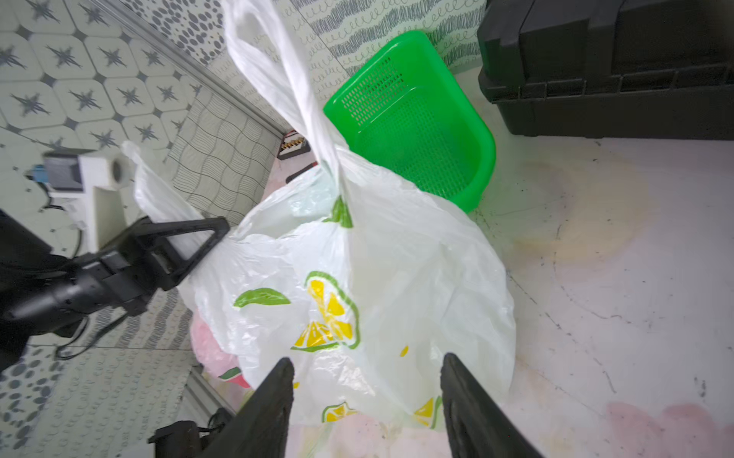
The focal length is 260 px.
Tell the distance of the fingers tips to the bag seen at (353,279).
7.6 cm

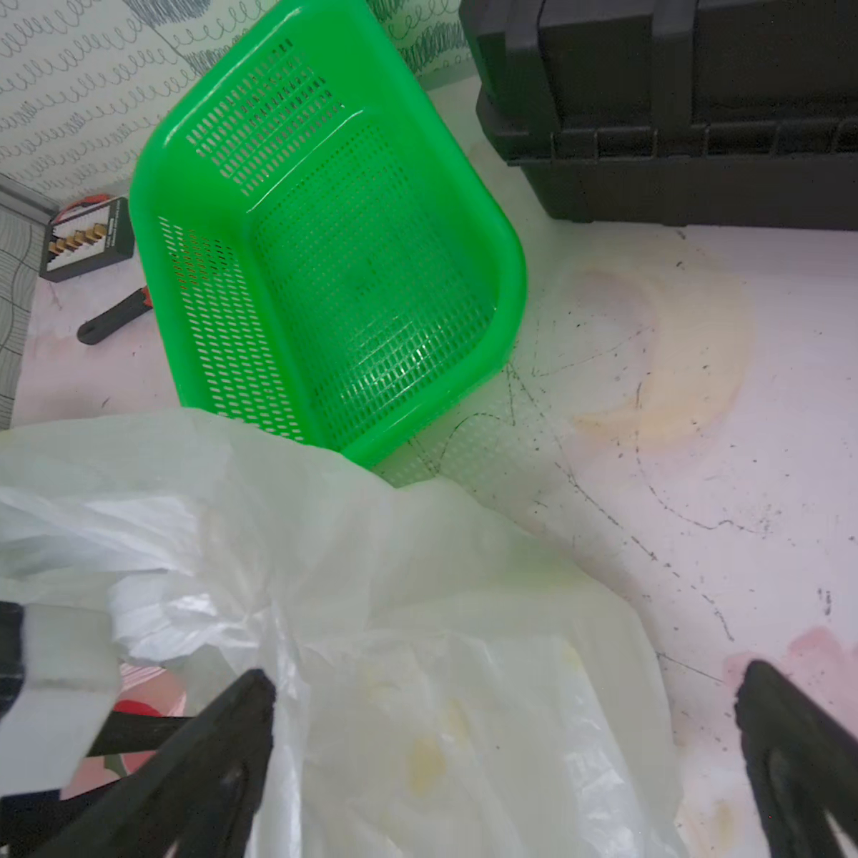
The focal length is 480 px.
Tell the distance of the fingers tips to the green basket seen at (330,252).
44.5 cm

